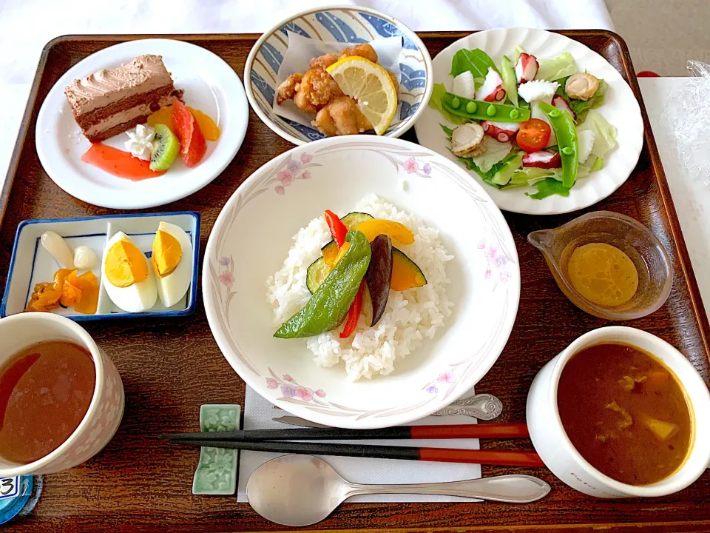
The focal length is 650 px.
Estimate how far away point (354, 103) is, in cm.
48.6
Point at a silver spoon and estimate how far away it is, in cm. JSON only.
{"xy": [328, 490], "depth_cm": 36.5}
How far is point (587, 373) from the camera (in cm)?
36.1
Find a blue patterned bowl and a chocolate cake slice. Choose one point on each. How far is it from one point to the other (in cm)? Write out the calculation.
Blue patterned bowl: at (340, 32), depth ≈ 51.7 cm
Chocolate cake slice: at (120, 96), depth ≈ 50.0 cm
Gap across the image ≈ 17.7 cm
Depth gap = 51.7 - 50.0 = 1.7 cm
Distance = √(gap across the image² + depth gap²) = √(17.7² + 1.7²) = 17.8 cm
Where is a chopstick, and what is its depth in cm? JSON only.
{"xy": [383, 451], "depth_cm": 37.1}
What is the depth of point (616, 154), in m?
0.474
